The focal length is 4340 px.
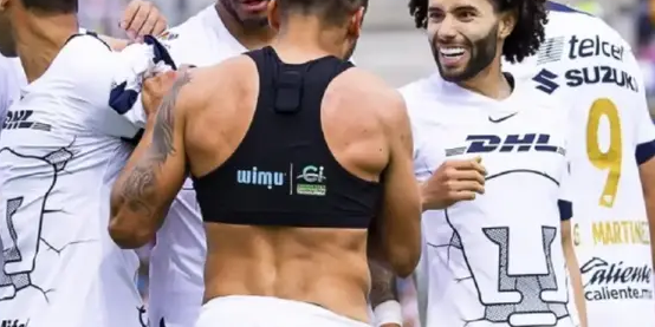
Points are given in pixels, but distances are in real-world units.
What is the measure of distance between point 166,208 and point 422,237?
1299mm

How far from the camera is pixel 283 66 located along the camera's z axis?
12.5m

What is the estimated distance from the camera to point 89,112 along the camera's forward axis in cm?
1383

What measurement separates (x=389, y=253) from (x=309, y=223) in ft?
1.87

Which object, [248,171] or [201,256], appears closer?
[248,171]

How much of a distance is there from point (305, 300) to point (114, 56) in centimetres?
174

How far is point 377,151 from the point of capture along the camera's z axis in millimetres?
12434

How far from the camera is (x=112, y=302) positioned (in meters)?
13.9

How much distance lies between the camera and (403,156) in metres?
12.6

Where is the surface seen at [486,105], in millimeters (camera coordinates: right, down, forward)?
(516, -188, 14090)

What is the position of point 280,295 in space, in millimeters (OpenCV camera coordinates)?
(-133, 378, 12370)

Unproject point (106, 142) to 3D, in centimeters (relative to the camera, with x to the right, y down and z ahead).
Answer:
(-71, -7, 1401)

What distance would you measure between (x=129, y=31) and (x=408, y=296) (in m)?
38.0

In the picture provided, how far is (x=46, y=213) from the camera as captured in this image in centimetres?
1398

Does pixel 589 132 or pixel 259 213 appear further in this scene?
pixel 589 132

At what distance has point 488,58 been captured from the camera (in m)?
14.1

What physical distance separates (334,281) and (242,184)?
39cm

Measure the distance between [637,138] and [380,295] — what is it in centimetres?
339

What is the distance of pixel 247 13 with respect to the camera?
1485 centimetres

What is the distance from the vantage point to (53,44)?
14045 millimetres

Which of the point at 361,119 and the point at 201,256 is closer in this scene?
the point at 361,119
